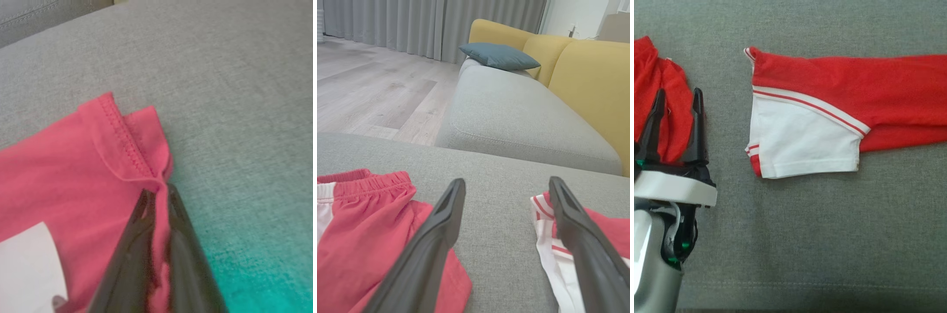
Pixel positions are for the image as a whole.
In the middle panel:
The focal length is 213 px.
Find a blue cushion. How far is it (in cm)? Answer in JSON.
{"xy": [500, 56], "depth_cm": 147.9}
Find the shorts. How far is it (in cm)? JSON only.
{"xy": [336, 226], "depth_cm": 15.8}
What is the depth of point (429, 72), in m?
2.402
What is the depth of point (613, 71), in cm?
83.3
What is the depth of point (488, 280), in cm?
17.9
